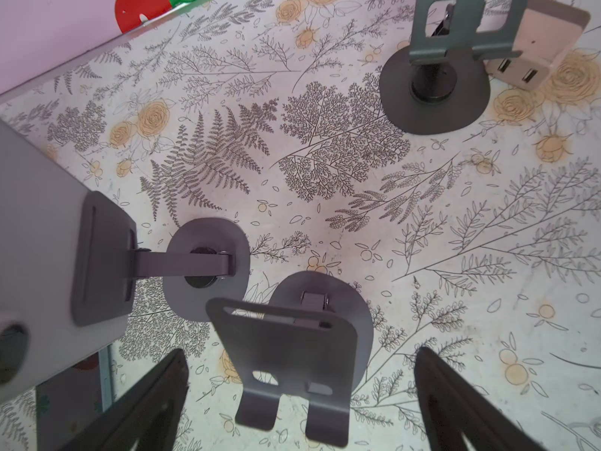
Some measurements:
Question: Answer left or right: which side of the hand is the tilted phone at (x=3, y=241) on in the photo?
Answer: Left

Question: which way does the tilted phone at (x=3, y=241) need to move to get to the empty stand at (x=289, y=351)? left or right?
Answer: Right

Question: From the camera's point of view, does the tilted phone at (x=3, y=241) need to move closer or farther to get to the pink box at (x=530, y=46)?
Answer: Farther

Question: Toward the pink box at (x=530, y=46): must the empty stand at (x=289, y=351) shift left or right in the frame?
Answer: Right

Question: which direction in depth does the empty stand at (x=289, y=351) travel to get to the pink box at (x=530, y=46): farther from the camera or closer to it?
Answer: Farther

